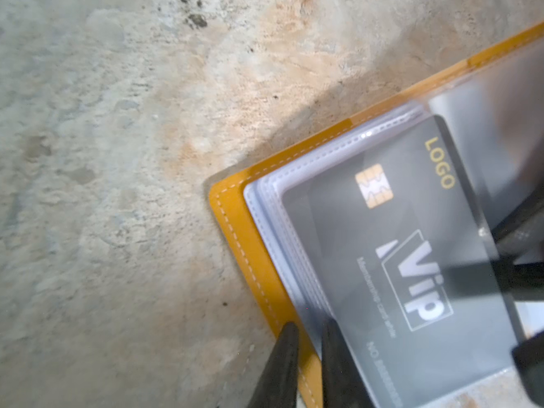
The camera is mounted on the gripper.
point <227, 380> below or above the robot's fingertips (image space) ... below
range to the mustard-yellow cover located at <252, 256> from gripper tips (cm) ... 3.2
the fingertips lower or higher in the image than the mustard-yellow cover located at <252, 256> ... lower
